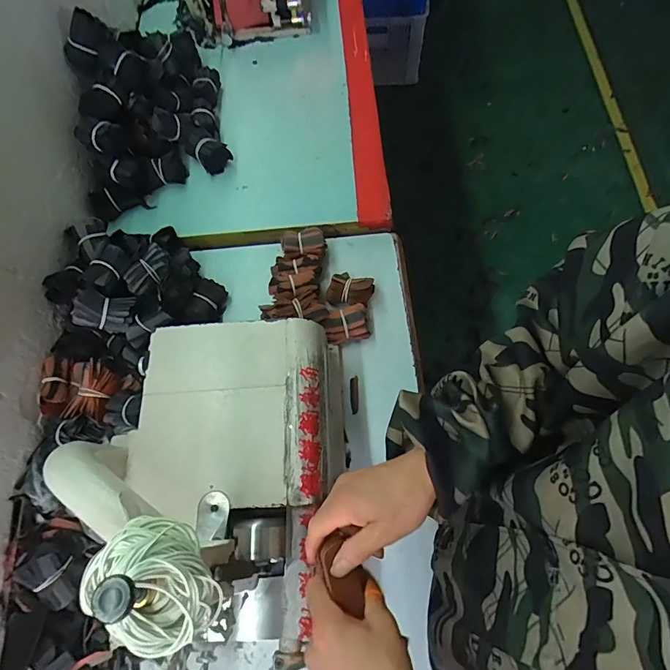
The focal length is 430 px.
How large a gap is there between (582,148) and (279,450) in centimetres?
188.9

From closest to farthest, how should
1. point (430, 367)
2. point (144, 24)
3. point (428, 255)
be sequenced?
point (144, 24) → point (430, 367) → point (428, 255)

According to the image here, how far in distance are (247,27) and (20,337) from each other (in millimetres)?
784

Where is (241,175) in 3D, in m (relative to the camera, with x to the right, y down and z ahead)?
(-0.180, -0.305, 0.817)

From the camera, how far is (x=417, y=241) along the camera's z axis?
5.209 feet

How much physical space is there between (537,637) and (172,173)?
83.2 cm

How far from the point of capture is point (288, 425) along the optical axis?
48.6cm

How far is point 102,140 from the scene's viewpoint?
27.68 inches

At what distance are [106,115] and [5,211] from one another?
26.4 centimetres

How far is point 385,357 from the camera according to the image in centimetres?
66.2

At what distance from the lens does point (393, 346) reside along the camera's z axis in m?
0.67

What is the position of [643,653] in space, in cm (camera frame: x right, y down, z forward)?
(15.7, 16.2, 21.7)

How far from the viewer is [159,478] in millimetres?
474

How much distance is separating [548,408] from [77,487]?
41.1cm

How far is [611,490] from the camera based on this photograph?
257mm

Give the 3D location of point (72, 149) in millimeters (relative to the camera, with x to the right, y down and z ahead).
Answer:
(-440, -310, 713)

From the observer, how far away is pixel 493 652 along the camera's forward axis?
0.32 metres

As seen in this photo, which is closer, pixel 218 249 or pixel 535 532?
pixel 535 532

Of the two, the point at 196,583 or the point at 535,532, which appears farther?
the point at 535,532

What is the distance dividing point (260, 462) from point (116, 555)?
0.684 feet

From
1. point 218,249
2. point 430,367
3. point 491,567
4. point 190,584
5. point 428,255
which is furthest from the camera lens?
point 428,255

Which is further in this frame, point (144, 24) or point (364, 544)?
point (144, 24)

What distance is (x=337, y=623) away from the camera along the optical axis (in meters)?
0.34
